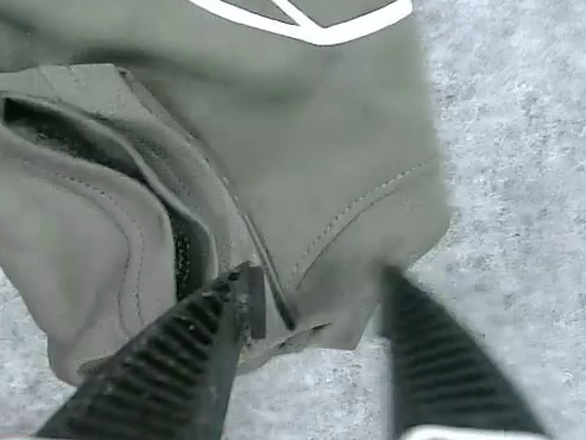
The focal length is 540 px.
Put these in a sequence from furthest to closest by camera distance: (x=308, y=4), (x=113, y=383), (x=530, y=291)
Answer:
(x=530, y=291), (x=308, y=4), (x=113, y=383)

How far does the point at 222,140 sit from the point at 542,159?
0.366 ft

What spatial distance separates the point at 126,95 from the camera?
0.503 feet

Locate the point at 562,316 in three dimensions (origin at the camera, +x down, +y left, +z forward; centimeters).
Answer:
(4.0, -11.0, 22.2)

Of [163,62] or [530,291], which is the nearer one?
[163,62]

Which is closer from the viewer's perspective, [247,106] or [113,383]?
[113,383]

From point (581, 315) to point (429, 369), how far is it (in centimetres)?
15.8

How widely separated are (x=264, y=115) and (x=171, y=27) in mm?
36

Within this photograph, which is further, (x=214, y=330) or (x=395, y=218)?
(x=395, y=218)

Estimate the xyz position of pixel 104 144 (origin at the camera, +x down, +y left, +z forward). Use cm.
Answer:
(-2.2, 5.5, 15.8)

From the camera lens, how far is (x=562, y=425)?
251 mm

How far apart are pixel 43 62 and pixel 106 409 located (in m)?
0.11

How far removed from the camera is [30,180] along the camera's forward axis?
0.16 metres

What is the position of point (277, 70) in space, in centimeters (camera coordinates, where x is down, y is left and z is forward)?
(-4.4, 0.5, 15.8)

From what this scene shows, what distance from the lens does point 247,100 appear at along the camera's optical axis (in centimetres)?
16.2

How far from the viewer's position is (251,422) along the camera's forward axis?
228mm

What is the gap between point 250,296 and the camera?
0.12 metres

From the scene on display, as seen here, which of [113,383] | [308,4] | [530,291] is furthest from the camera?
[530,291]

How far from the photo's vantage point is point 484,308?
0.22 metres

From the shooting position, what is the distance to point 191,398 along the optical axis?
0.301 feet

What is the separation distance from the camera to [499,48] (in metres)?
0.17

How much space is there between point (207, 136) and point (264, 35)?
3.5cm

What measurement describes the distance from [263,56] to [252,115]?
1.8 centimetres
